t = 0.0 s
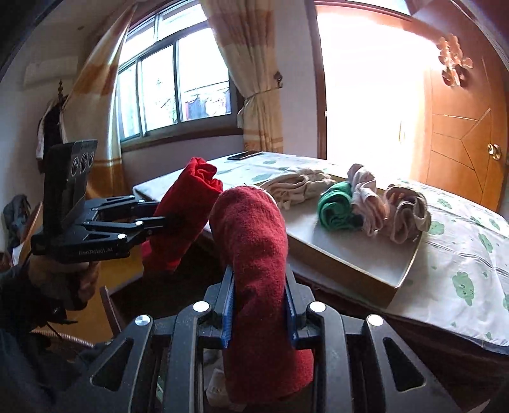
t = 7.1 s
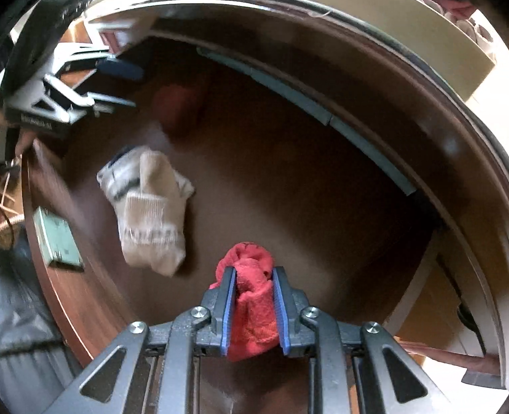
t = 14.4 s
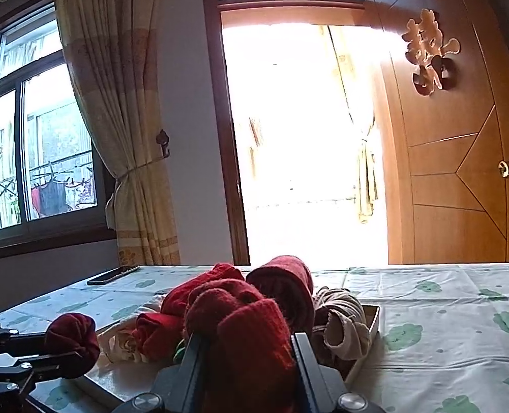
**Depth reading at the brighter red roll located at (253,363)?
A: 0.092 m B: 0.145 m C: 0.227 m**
A: 0.092 m

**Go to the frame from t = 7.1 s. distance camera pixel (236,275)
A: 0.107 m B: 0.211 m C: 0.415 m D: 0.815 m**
A: 0.107 m

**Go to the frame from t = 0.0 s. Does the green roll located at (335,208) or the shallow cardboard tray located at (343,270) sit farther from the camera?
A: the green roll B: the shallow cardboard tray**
A: the green roll

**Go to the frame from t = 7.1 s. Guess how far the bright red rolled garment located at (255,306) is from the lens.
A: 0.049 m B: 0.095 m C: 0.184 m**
B: 0.095 m

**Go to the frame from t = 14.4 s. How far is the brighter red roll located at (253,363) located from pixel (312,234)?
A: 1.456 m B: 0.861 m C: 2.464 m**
C: 2.464 m

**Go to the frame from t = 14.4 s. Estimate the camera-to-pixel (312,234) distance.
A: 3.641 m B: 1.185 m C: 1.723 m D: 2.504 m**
D: 2.504 m

